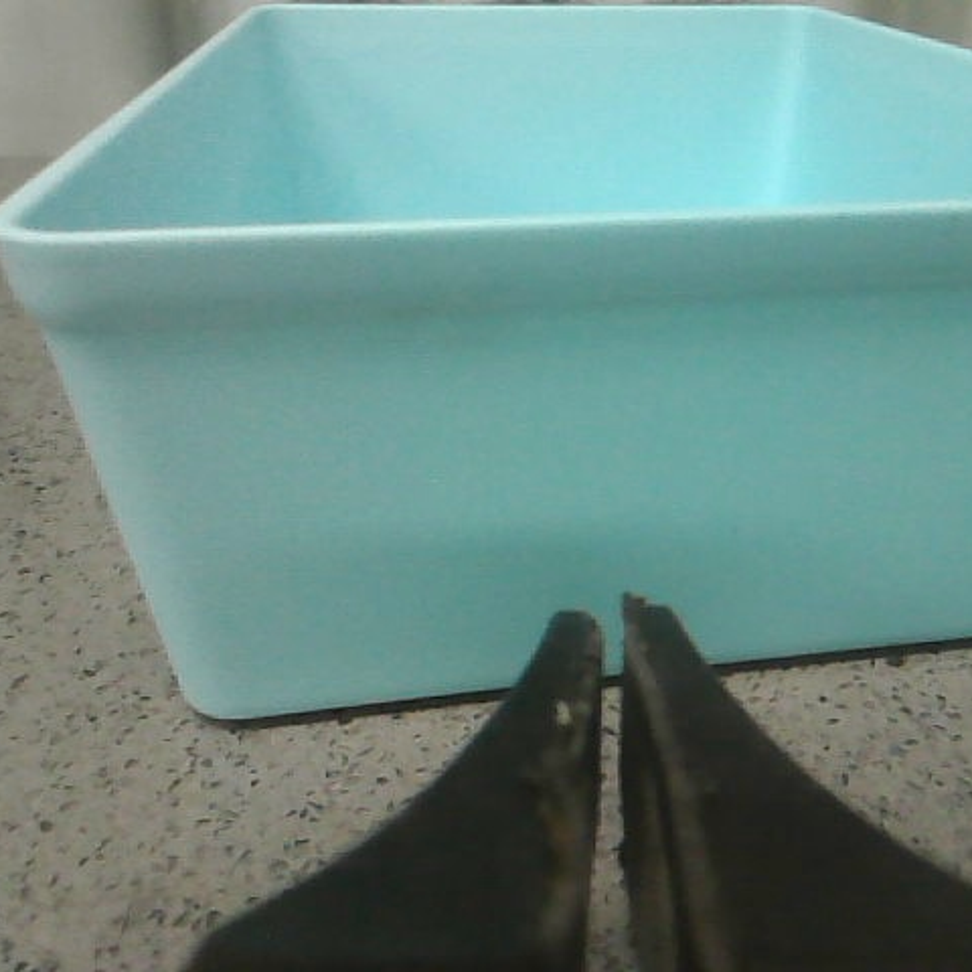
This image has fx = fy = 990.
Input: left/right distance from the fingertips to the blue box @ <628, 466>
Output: right by 0.5cm
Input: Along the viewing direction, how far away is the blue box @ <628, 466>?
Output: 17.8cm
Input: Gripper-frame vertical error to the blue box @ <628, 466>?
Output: up by 0.6cm
